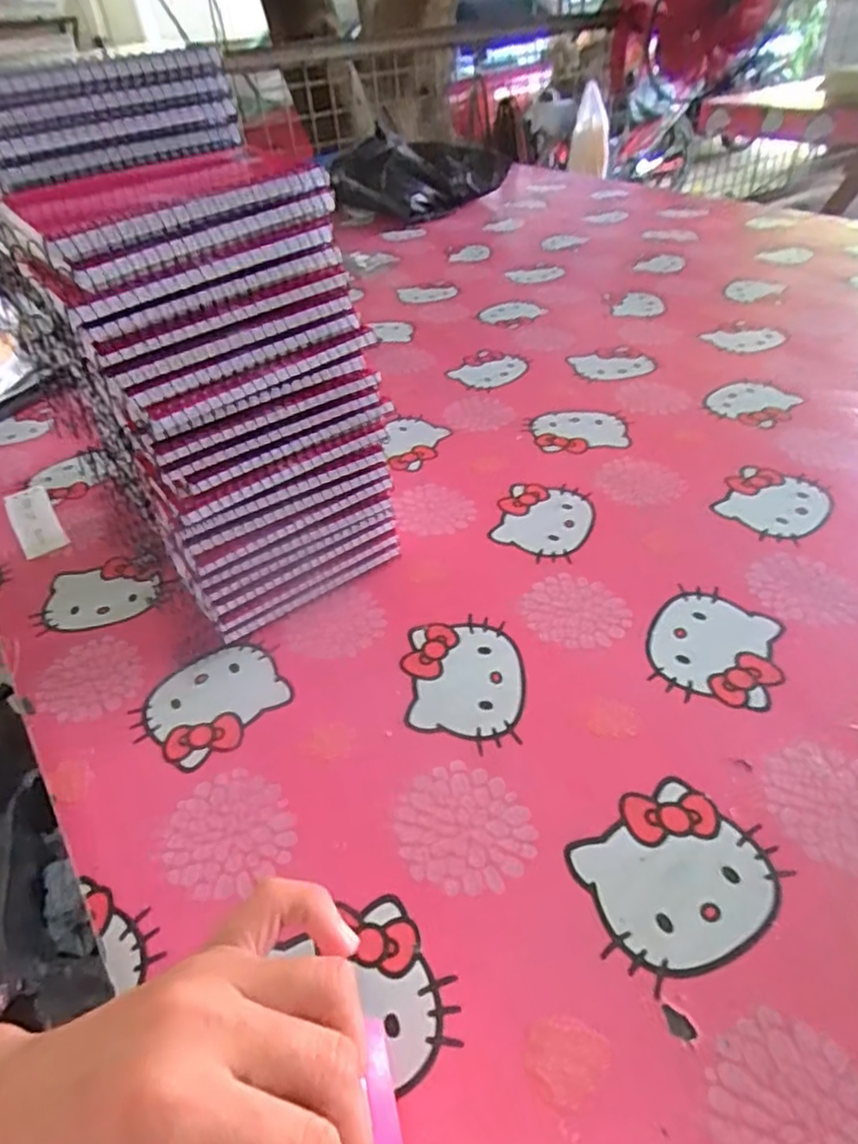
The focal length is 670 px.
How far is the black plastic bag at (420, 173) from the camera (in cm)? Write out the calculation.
Endpoints: (331, 161), (488, 194)
Physical size ≈ 29.7 cm
Apparent size = √((488 - 331)² + (194 - 161)²) = 160 px
Depth = focal length · physical size / apparent size = 670 · 29.7 / 160 = 124.4 cm
